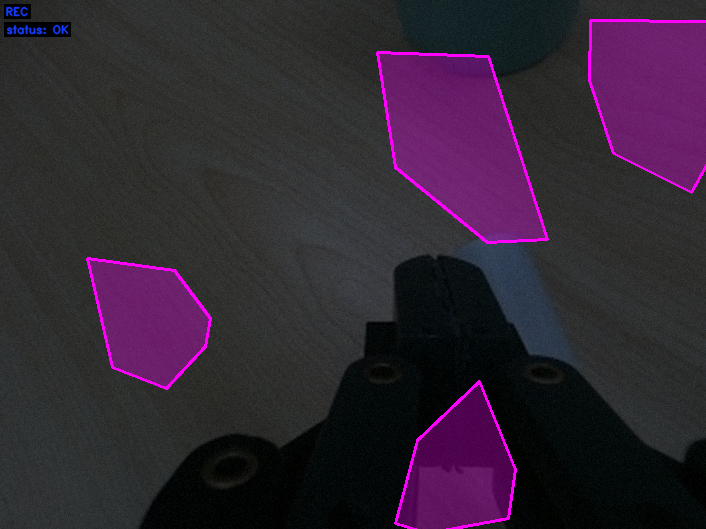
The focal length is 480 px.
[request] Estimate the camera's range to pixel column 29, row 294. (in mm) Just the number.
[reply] 186
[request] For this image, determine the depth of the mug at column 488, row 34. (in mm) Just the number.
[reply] 171
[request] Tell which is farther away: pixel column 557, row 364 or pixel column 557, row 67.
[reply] pixel column 557, row 67
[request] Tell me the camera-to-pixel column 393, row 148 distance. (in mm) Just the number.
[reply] 182
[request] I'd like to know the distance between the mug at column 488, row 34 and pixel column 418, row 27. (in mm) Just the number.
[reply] 31
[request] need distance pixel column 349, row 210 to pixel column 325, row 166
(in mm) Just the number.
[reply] 23
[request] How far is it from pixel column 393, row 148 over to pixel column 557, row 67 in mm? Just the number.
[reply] 74
